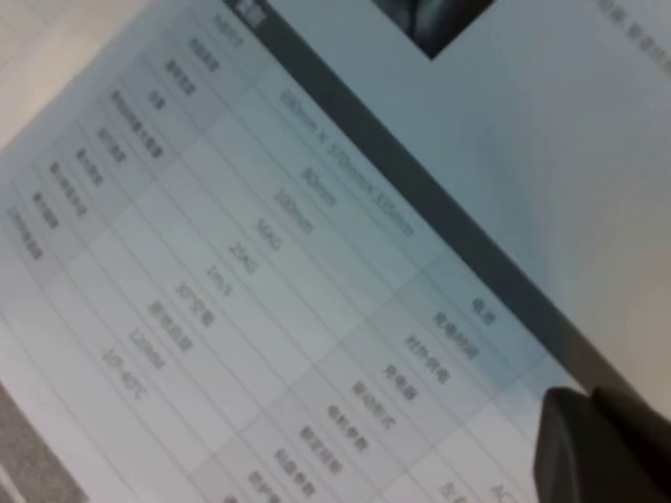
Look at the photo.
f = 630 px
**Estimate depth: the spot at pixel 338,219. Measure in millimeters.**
It's about 149 millimeters away.

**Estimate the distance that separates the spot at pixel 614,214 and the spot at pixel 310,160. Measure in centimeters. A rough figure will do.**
Estimated: 7 centimeters.

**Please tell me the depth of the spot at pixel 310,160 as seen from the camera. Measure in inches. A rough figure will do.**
It's 6 inches away.

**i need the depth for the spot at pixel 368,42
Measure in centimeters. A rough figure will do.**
About 15 centimeters.

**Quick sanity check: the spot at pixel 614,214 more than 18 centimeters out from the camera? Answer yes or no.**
no

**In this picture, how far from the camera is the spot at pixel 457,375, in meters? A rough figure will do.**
0.14 meters from the camera.

